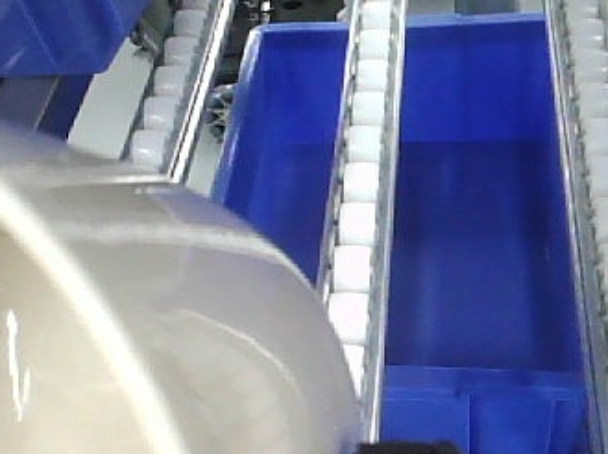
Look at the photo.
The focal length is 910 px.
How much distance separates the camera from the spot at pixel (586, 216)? about 53.9cm
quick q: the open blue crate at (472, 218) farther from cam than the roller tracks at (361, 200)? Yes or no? yes
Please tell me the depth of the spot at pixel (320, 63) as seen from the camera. about 101.4cm
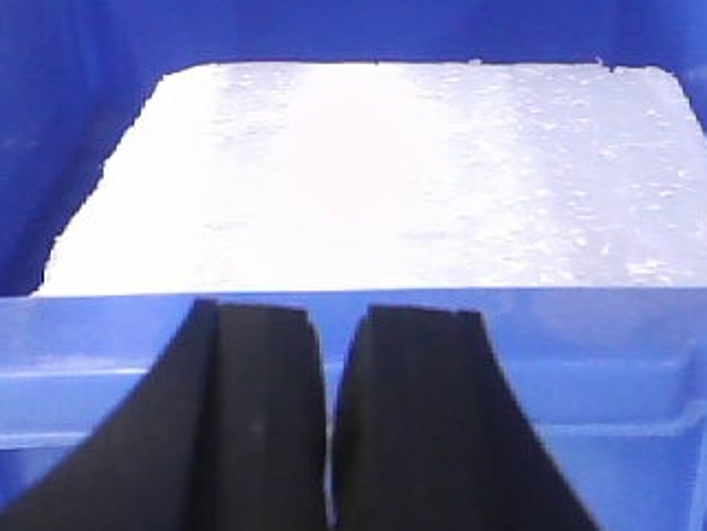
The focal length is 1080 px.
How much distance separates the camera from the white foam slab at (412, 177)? about 41.9cm
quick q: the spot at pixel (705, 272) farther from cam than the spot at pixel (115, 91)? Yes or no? no
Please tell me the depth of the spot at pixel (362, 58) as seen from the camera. about 63.1cm
